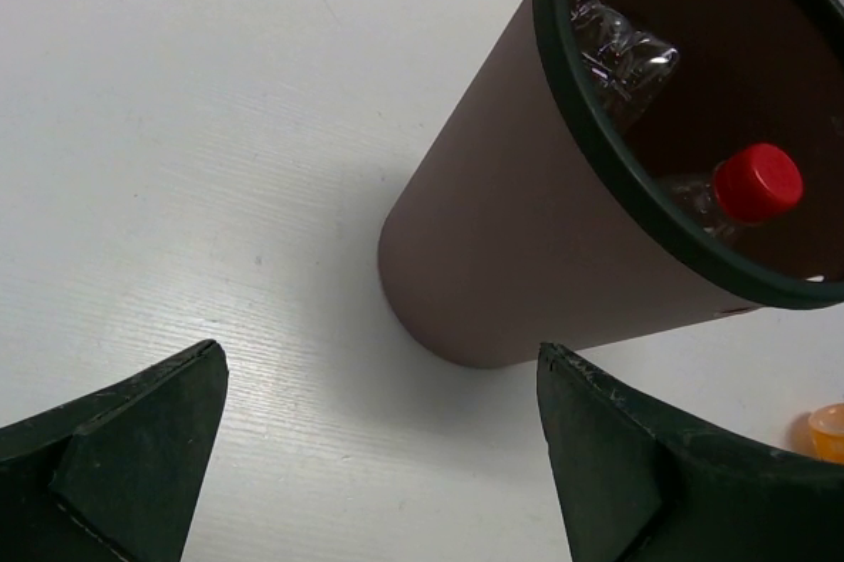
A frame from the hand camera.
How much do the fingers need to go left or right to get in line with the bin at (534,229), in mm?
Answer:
right by 61
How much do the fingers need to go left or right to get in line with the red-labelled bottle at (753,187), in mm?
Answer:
right by 153
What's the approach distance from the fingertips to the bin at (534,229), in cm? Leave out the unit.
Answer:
8.7
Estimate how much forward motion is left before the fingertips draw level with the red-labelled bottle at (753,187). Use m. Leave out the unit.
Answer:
0.100
